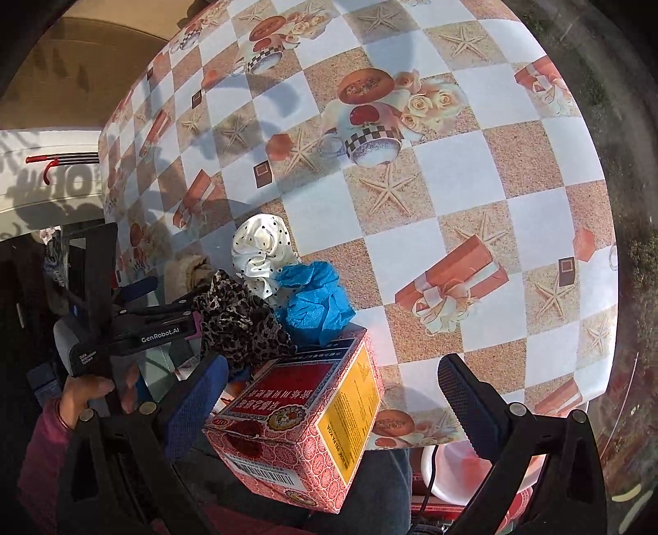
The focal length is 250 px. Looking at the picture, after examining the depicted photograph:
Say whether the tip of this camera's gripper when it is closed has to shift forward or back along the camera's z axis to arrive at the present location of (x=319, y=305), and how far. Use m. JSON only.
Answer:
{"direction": "forward", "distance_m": 0.079}

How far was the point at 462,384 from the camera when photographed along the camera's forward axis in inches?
3.40

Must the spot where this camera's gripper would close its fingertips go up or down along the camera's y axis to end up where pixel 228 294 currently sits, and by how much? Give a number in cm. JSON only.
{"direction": "up", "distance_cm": 2.5}

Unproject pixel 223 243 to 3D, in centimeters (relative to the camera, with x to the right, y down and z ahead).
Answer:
(-12.8, -4.5, 27.8)

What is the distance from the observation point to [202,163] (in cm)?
26.4

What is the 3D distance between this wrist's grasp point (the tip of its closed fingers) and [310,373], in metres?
0.06

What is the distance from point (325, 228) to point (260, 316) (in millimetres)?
98

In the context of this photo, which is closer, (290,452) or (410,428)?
(290,452)

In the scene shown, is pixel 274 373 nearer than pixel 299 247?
Yes

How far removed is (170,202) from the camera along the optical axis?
29.7cm

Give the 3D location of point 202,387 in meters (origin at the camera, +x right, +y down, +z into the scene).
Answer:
(-0.053, 0.043, 0.088)

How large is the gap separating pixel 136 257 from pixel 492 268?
0.53 metres

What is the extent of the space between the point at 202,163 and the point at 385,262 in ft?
0.82

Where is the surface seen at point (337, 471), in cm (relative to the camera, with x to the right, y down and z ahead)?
(0.3, 12.1, 12.9)

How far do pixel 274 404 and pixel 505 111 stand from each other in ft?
0.97

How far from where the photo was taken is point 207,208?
275mm

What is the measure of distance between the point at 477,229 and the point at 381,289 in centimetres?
10.1

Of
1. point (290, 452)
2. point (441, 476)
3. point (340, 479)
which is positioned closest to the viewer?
point (290, 452)

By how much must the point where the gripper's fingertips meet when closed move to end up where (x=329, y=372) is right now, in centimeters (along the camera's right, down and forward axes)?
(-0.3, 2.9, 4.6)

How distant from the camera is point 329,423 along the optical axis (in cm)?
13.7

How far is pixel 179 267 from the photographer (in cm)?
26.1

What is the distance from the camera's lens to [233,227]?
0.876ft

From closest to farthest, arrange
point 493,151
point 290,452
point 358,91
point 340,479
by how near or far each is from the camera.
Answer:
point 290,452 → point 340,479 → point 493,151 → point 358,91

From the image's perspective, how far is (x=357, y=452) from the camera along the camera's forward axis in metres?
0.16

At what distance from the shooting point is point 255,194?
247mm

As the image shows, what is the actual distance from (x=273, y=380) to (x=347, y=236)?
139 millimetres

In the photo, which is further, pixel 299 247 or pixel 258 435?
pixel 299 247
